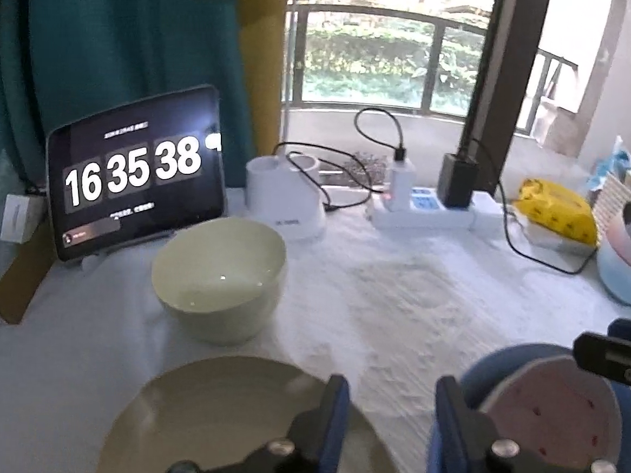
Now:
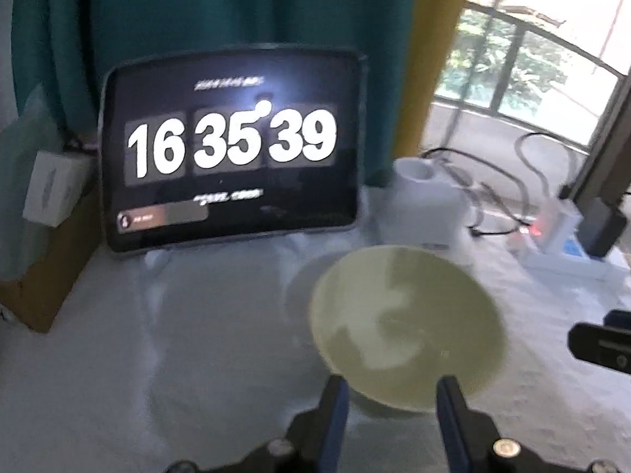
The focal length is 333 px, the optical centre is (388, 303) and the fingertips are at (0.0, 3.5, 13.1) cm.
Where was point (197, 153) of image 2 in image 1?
[110, 183]
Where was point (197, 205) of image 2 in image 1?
[113, 220]
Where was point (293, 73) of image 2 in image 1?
[166, 114]
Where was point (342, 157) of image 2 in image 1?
[208, 167]
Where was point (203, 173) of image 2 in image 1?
[115, 196]
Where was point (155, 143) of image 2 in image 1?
[82, 180]
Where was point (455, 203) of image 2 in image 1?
[301, 185]
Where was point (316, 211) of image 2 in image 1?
[194, 211]
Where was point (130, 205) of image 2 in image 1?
[70, 227]
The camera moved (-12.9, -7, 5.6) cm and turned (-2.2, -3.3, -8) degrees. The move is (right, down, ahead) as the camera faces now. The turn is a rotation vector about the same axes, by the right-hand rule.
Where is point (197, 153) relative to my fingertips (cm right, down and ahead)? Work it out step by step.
Same point in image 1: (110, 183)
Lens distortion: too large to triangulate
Depth ~ 22.4 cm
Right of the camera ~ -16.0 cm
Down from the camera ~ -12.6 cm
From the fingertips = (right, down, depth) - fingertips = (-16.0, -12.6, 22.4) - (0.0, 3.5, 13.1) = (-16.0, -16.1, 9.3) cm
Between the fingers? no
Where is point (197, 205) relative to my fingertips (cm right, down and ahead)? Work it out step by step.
Same point in image 1: (113, 220)
Lens distortion: too large to triangulate
Depth ~ 24.0 cm
Right of the camera ~ -16.2 cm
Down from the camera ~ -8.4 cm
From the fingertips = (right, down, depth) - fingertips = (-16.2, -8.4, 24.0) - (0.0, 3.5, 13.1) = (-16.2, -11.9, 10.9) cm
Between the fingers? no
